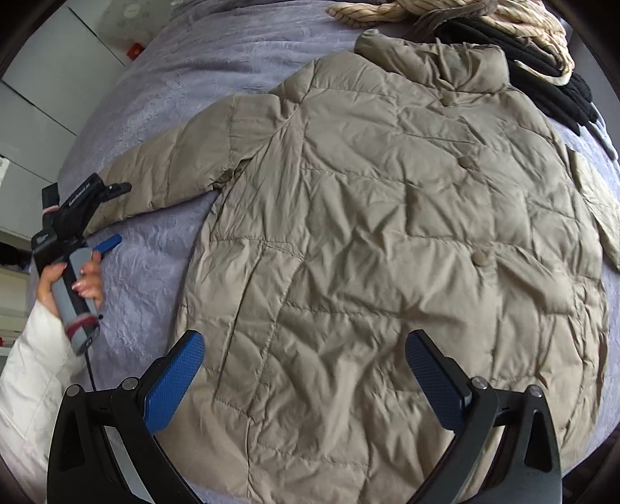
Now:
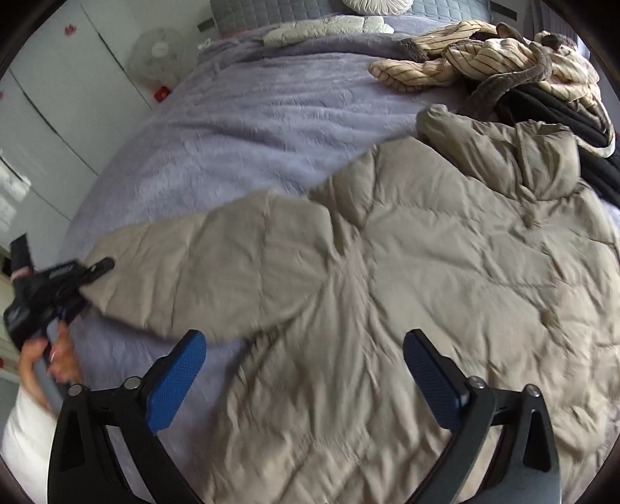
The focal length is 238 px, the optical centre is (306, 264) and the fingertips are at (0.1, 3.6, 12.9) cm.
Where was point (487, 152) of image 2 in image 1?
[405, 55]
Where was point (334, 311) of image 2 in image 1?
[279, 148]
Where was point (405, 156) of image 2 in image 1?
[336, 61]
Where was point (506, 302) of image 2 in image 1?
[420, 145]
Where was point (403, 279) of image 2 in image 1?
[330, 128]
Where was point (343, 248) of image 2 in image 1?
[287, 114]
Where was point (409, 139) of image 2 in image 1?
[343, 52]
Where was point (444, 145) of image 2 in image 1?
[371, 54]
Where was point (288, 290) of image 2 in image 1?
[249, 143]
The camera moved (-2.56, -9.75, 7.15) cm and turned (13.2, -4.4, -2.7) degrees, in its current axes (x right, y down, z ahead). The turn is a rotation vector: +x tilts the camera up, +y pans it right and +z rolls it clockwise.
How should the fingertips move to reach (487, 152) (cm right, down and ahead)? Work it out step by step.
Same point in image 1: (405, 55)
Lens distortion: too large to triangulate
Estimated depth ≈ 17.0 cm
Right of the camera ≈ 18.5 cm
Down from the camera ≈ -11.4 cm
From the fingertips = (right, down, depth) - fingertips = (18.5, -11.4, 17.0) - (0.1, 3.6, 12.9) = (18.4, -15.0, 4.1) cm
Is that point where the fingertips would close? no
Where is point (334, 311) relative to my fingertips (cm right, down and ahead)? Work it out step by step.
Same point in image 1: (279, 148)
Lens distortion: too large to triangulate
Estimated depth ≈ 17.1 cm
Right of the camera ≈ 2.1 cm
Down from the camera ≈ 3.5 cm
From the fingertips = (right, down, depth) - fingertips = (2.1, 3.5, 17.1) - (0.1, 3.6, 12.9) = (2.0, -0.1, 4.2) cm
Is that point where the fingertips would close? no
